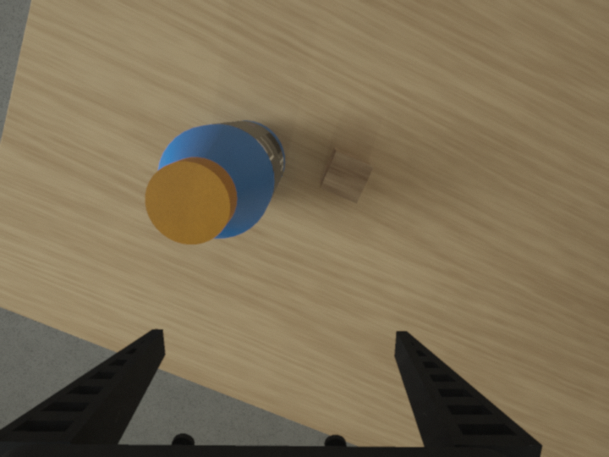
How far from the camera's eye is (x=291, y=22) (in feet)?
0.76

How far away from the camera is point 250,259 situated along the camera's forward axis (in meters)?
0.28

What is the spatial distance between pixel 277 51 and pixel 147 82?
0.08 meters

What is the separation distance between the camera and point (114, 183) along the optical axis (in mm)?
262

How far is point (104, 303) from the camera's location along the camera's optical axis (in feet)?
0.95

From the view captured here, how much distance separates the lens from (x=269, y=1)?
0.746ft

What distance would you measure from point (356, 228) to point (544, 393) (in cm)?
20.5

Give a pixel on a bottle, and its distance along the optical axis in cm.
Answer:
(215, 181), 13.2 cm

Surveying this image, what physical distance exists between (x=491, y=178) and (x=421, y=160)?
49 millimetres

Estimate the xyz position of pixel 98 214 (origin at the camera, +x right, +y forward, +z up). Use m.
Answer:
(-0.144, 0.268, 0.010)

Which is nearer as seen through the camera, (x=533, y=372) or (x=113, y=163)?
(x=113, y=163)

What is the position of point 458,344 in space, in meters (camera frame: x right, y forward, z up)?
(0.117, 0.293, -0.089)

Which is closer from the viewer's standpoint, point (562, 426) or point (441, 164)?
point (441, 164)

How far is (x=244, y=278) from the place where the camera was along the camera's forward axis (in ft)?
0.92

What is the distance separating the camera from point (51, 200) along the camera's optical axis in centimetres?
26.6

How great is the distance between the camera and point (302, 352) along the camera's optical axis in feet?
0.98

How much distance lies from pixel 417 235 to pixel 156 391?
1145mm

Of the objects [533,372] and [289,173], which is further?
[533,372]
